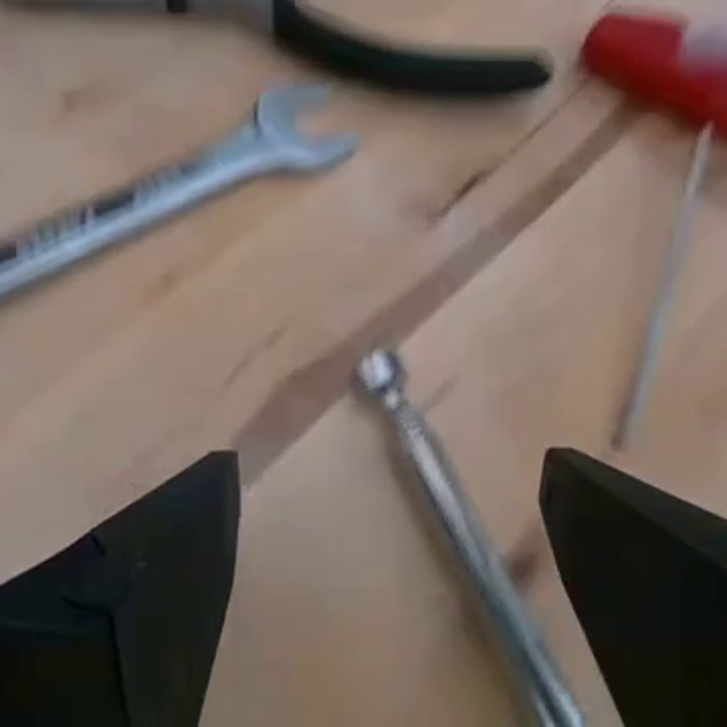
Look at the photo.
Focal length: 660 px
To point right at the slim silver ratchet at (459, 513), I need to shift 1.4 cm right and 1.4 cm down.
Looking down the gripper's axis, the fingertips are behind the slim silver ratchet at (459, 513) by 1.3 cm.
